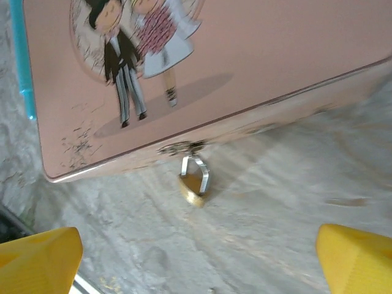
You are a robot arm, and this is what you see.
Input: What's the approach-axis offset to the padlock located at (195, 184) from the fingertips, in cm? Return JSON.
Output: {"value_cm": 10.3}
